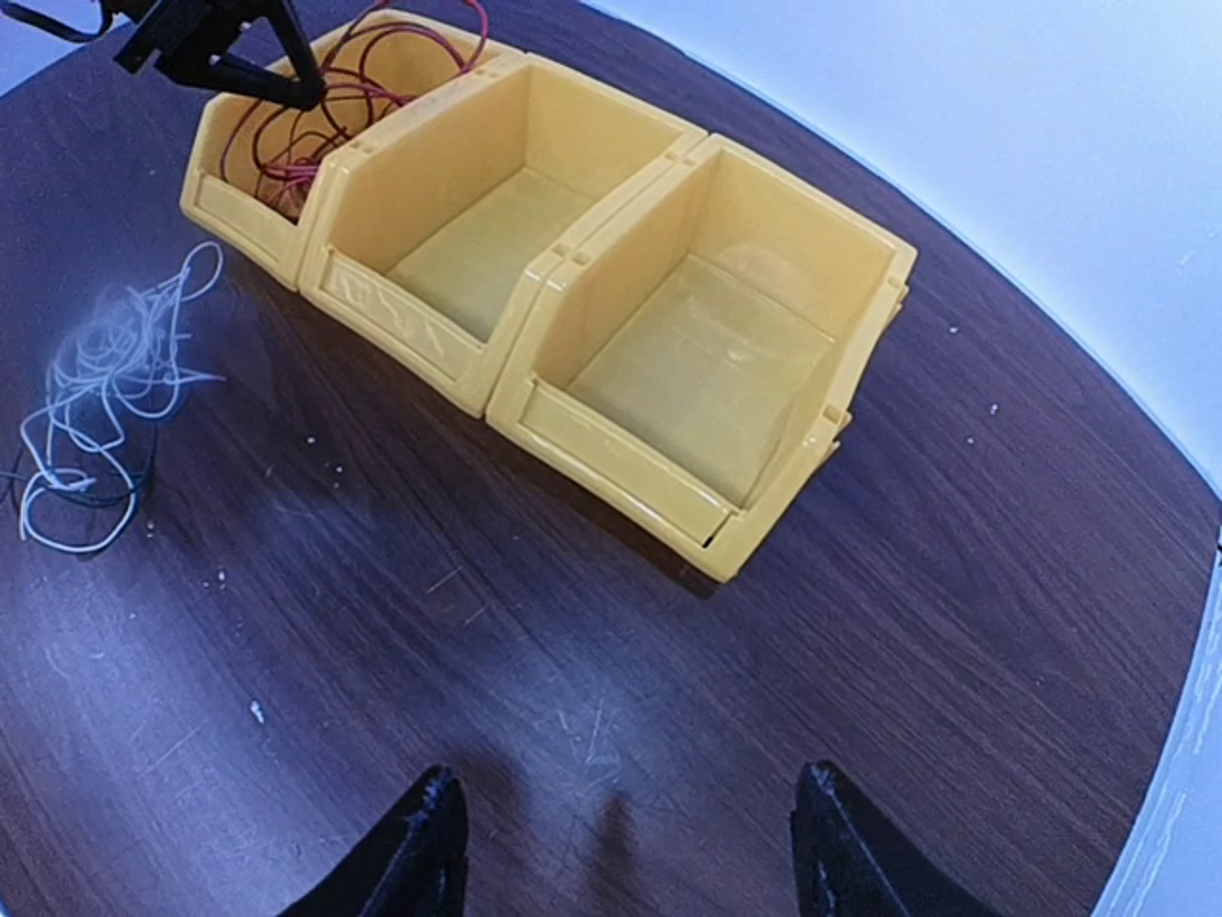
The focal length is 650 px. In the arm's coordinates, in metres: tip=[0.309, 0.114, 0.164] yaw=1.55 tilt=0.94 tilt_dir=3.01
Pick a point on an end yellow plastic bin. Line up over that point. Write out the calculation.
End yellow plastic bin: at (684, 367)
Going straight down, the gripper lands at: (567, 795)
Error right in the image ≈ 0.052 m
Error up in the image ≈ 0.198 m
Image right, in the arm's axes = (cos(yaw), sin(yaw)) = (cos(1.55), sin(1.55)) = (0.021, 1.000)
Image up, in the arm's axes = (-sin(yaw), cos(yaw)) = (-1.000, 0.021)
Move = error right × image right + error up × image up = 0.052 × (0.021, 1.000) + 0.198 × (-1.000, 0.021) = (-0.197, 0.056) m
New position = tip + move = (0.309, 0.114) + (-0.197, 0.056) = (0.112, 0.170) m
Length of the move = √((-0.197)² + 0.056²) = 0.205 m
Lined up already (within 0.02 m)? 0.205 ≥ 0.02, so no
